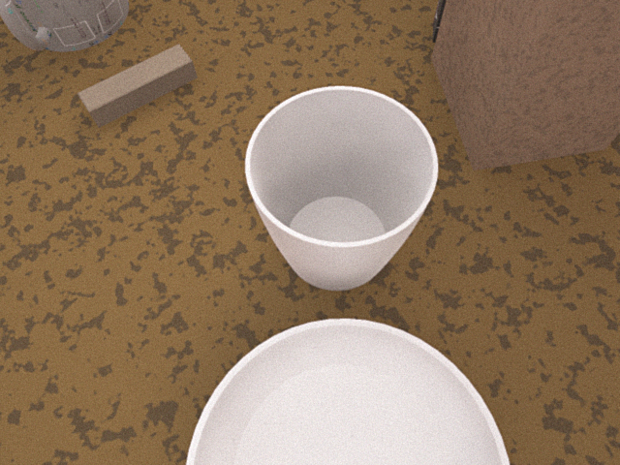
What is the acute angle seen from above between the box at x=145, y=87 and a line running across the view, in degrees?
35
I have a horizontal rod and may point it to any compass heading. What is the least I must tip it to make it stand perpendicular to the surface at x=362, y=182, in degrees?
10
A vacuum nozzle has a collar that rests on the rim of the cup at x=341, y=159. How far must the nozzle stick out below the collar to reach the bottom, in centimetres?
9
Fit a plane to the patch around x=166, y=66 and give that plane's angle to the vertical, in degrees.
89
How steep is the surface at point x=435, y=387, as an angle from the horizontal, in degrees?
51
